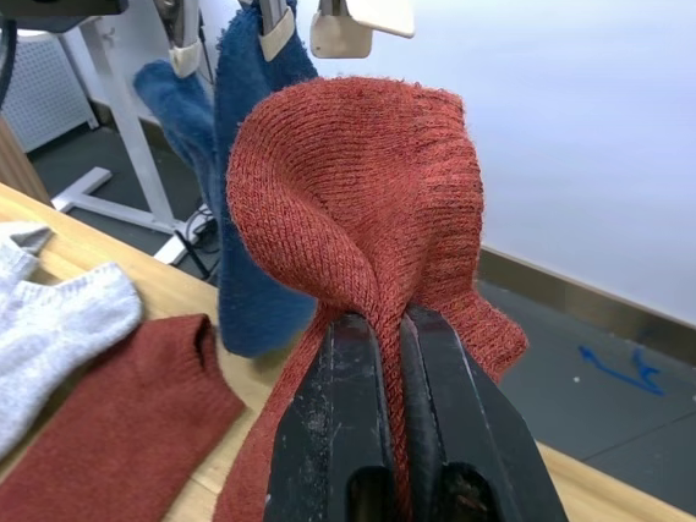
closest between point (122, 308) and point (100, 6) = point (100, 6)
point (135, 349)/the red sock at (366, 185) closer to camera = red sock at (366, 185)
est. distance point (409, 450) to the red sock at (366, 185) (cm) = 6.7
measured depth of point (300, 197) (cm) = 11.0
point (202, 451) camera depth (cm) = 24.9
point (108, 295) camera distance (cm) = 30.4
